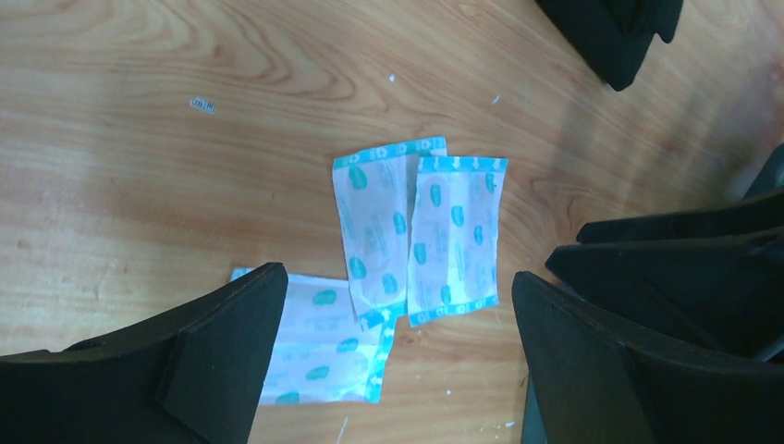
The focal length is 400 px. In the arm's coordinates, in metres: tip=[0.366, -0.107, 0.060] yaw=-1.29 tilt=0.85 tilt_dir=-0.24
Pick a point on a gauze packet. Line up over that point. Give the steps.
Gauze packet: pixel (327, 363)
Where the gripper would land: (348, 250)
Offset right in the picture ≈ -0.011 m
Offset up in the picture ≈ -0.056 m
Picture right, in the arm's axes = (cos(yaw), sin(yaw)) = (cos(-1.29), sin(-1.29)) = (0.277, -0.961)
Picture up, in the arm's axes = (-sin(yaw), cos(yaw)) = (0.961, 0.277)
Move = offset right × picture right + offset up × picture up = -0.011 × (0.277, -0.961) + (-0.056) × (0.961, 0.277) = (-0.057, -0.005) m
Goal = tip + move = (0.366, -0.107) + (-0.057, -0.005) = (0.309, -0.112) m
Distance to move = √((-0.057)² + (-0.005)²) = 0.057 m
Already lined up (within 0.02 m)? 0.057 ≥ 0.02, so no
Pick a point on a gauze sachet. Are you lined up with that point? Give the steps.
Gauze sachet: pixel (453, 286)
Where the gripper would land: (348, 250)
Offset right in the picture ≈ 0.061 m
Offset up in the picture ≈ -0.026 m
Picture right, in the arm's axes = (cos(yaw), sin(yaw)) = (cos(-1.29), sin(-1.29)) = (0.277, -0.961)
Picture up, in the arm's axes = (-sin(yaw), cos(yaw)) = (0.961, 0.277)
Move = offset right × picture right + offset up × picture up = 0.061 × (0.277, -0.961) + (-0.026) × (0.961, 0.277) = (-0.008, -0.066) m
Goal = tip + move = (0.366, -0.107) + (-0.008, -0.066) = (0.358, -0.173) m
Distance to move = √((-0.008)² + (-0.066)²) = 0.066 m
Lined up (within 0.02 m)? 0.066 ≥ 0.02, so no
